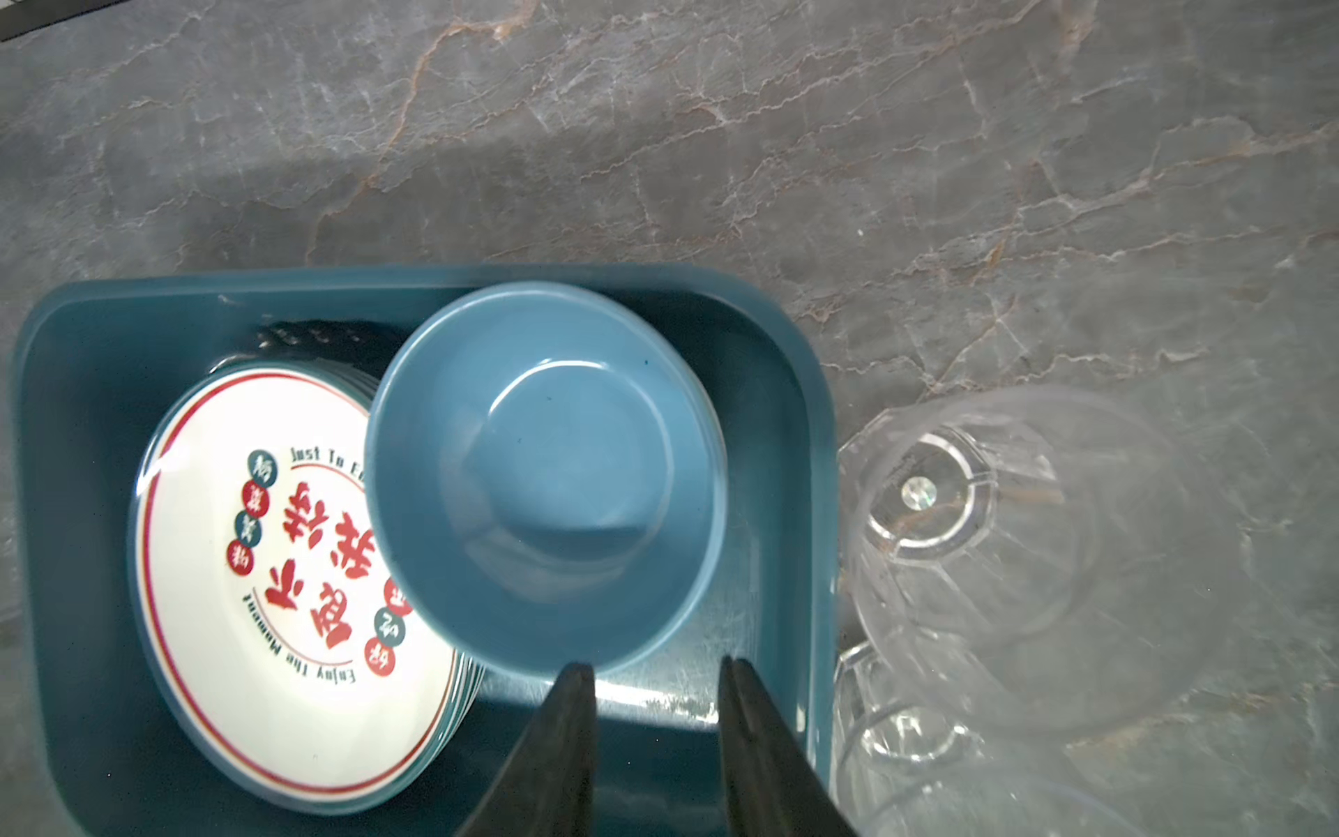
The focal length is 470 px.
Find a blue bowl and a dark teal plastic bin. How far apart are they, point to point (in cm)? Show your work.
Blue bowl: pixel (546, 446), depth ≈ 17.2 cm
Dark teal plastic bin: pixel (118, 344), depth ≈ 22.1 cm
Difference across the image ≈ 21.8 cm
Depth difference = 22.1 - 17.2 = 4.9 cm
Distance = sqrt(difference across the image^2 + depth difference^2) = sqrt(21.8^2 + 4.9^2) = 22.3 cm
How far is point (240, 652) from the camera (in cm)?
24.7
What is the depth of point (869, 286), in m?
0.202
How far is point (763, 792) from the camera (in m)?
0.063
